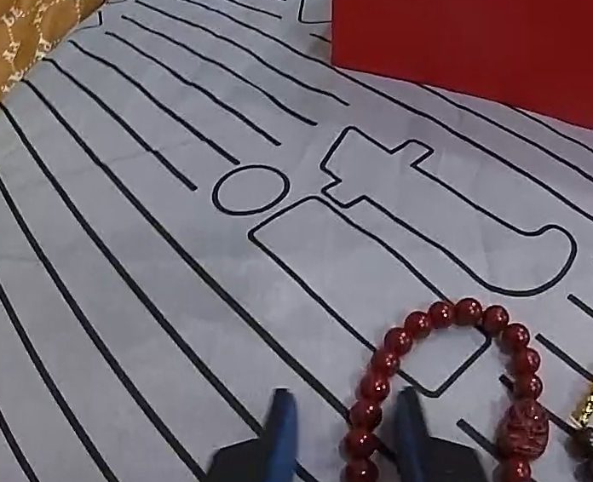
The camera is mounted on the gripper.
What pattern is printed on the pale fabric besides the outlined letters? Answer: Dark parallel lines
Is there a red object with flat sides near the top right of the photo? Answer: Yes, there is.
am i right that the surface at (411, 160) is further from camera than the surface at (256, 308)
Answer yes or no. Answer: yes
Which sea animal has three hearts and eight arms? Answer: An octopus
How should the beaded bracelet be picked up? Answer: Grip it gently by a few beads and lift slowly so the string isn't strained.
